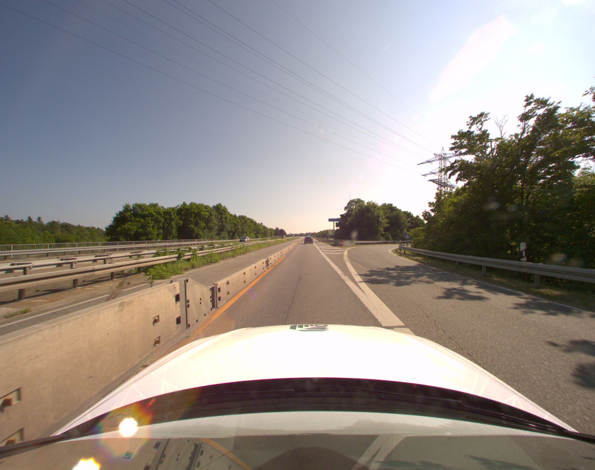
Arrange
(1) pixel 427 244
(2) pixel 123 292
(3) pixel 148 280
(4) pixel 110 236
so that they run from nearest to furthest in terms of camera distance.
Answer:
(2) pixel 123 292 < (3) pixel 148 280 < (1) pixel 427 244 < (4) pixel 110 236

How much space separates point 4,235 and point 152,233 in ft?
295

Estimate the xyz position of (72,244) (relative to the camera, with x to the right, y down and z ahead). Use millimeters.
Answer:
(-21432, 937, 23118)

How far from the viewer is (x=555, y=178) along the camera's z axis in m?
11.6

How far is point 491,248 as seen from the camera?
39.0 ft

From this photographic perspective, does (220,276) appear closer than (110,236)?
Yes

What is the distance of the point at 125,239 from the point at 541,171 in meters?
44.8

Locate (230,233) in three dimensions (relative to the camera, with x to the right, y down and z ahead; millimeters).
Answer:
(-21299, -406, 75755)

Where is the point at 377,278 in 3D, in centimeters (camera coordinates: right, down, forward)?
(294, 157, 848)

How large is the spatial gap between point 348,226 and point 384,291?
2211 inches

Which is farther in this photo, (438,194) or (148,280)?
(438,194)

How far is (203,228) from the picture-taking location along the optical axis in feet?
182

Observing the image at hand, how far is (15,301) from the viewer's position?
19.3 ft

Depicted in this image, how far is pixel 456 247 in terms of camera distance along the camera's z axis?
611 inches

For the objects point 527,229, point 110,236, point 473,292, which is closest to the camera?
point 473,292

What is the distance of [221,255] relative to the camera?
18.4 meters

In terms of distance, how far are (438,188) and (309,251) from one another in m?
14.8

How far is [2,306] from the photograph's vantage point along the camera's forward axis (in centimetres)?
553

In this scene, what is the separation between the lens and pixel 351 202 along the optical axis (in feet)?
227

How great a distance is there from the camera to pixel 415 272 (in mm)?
9756

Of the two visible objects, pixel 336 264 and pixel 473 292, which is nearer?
pixel 473 292

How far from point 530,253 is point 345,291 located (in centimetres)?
1250

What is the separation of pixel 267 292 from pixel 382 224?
5777 cm
